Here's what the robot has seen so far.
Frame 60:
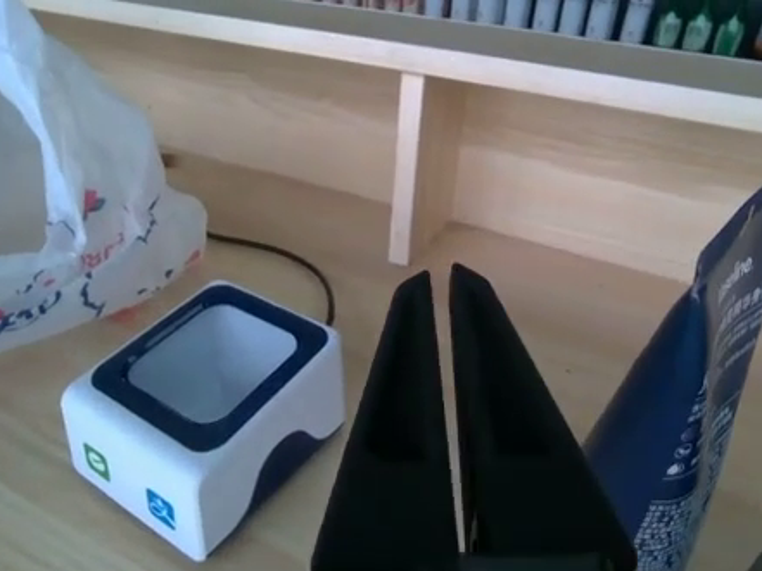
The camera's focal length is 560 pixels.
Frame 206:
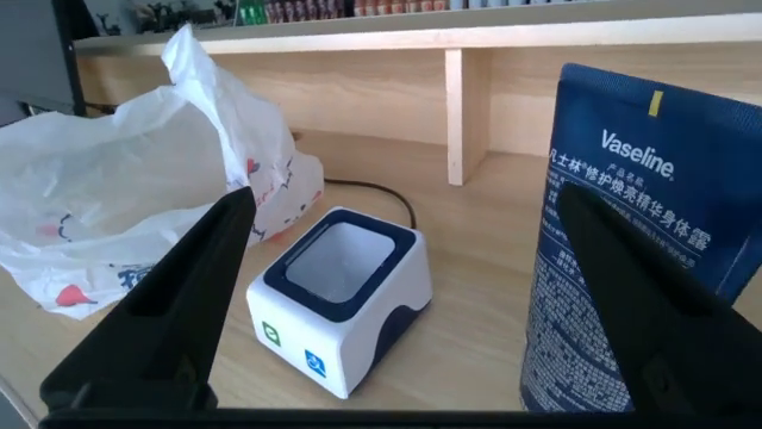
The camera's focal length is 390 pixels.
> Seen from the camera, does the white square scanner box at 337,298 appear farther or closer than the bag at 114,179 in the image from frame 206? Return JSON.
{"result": "closer"}
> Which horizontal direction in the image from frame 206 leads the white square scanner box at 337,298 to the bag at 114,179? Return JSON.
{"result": "left"}
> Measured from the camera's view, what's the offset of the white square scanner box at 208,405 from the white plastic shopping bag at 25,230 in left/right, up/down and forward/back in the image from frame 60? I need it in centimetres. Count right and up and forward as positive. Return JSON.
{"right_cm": 22.2, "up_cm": -10.9, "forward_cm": -20.8}
